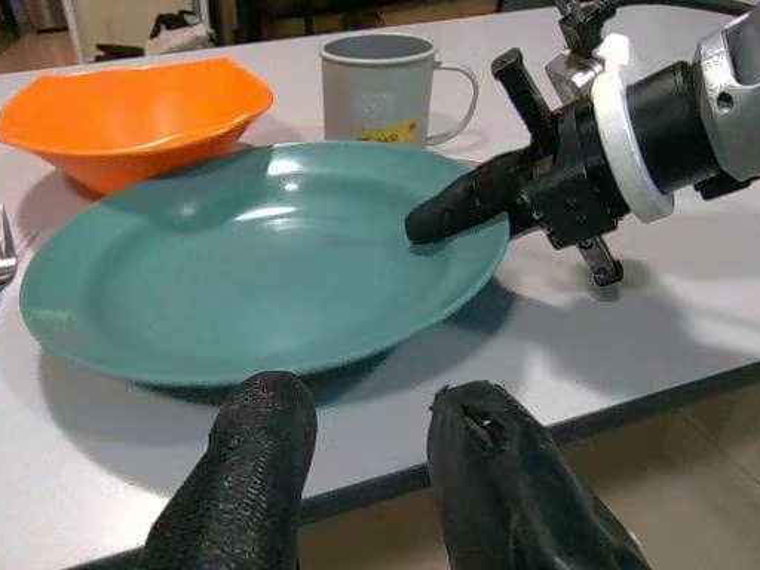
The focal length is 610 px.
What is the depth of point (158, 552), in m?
0.062
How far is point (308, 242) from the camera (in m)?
0.346
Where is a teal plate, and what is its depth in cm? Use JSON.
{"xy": [230, 267], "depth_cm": 32.9}
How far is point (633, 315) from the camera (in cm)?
29.4
